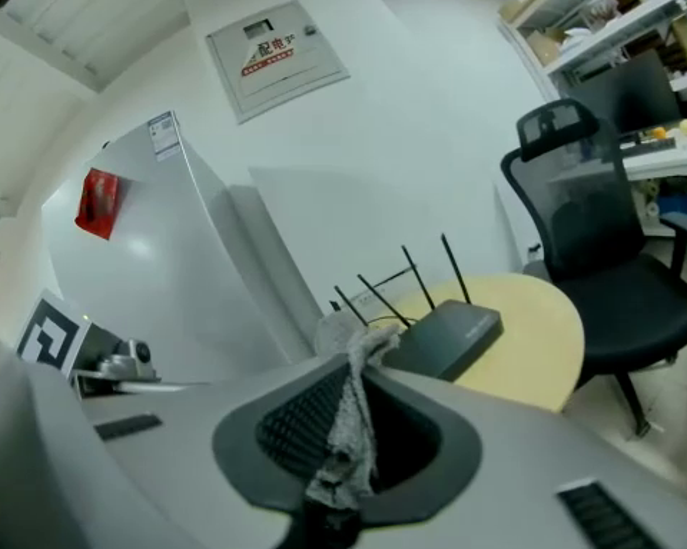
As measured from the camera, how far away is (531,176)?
648mm

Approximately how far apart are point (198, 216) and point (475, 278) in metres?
0.80

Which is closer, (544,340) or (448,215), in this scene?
(544,340)

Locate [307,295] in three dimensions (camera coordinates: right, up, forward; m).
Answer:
(-0.173, -0.099, 1.024)

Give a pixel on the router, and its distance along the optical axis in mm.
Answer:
(445,339), 412 mm

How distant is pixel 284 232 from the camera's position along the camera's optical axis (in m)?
0.77

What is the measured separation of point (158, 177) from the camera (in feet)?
1.29

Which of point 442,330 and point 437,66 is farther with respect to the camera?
point 437,66

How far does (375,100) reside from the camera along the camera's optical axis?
701 mm

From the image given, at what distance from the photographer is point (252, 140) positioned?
697 mm

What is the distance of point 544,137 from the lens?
526 mm

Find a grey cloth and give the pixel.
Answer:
(354, 422)

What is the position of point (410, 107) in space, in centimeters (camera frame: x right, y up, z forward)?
(27.4, 69.0, 71.7)

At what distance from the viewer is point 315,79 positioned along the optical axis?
66.1 centimetres

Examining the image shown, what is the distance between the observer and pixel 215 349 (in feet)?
1.53

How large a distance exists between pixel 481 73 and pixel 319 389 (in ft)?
4.88

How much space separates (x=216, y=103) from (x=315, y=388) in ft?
3.60

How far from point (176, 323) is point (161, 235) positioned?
0.681ft

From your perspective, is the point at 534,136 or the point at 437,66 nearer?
the point at 534,136
